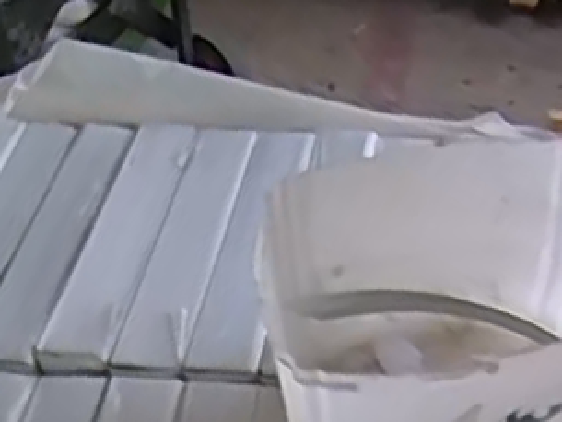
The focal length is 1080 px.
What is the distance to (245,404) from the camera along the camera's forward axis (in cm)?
80.0

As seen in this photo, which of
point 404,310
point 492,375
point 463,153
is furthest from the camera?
point 404,310

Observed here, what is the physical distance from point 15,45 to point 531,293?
1.62 meters

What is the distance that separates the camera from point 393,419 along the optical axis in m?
0.61

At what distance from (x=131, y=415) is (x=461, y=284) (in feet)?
0.88

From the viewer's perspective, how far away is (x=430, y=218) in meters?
0.79

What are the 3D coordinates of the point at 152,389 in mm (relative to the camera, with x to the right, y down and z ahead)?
(-98, 137, 823)

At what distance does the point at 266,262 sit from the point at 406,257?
16.2 centimetres

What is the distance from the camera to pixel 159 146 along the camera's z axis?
1.04 meters

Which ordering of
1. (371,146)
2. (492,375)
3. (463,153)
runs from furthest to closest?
(371,146)
(463,153)
(492,375)

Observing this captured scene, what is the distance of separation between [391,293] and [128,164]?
0.32 metres

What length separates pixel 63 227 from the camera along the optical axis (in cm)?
96.9

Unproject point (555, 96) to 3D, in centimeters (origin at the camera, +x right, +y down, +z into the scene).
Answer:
(67.2, -27.9, 262.7)

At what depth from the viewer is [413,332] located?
84.3 cm

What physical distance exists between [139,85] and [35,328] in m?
0.36

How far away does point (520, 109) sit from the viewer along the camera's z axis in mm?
2689

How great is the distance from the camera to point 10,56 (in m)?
2.20

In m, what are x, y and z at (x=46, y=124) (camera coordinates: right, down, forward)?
(-0.243, -0.090, 1.130)

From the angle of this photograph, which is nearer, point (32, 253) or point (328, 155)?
point (32, 253)

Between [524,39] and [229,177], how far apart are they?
6.493 ft

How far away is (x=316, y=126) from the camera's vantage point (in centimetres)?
110.5

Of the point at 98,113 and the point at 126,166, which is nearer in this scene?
the point at 126,166

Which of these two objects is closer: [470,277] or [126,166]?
[470,277]
